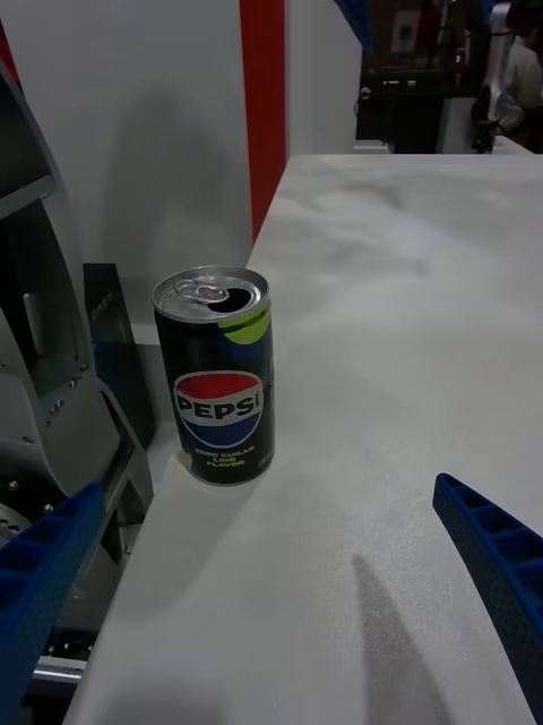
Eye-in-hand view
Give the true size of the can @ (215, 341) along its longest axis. ~10.9 cm
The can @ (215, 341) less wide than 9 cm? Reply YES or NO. YES
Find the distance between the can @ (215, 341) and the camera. ~18.0 cm
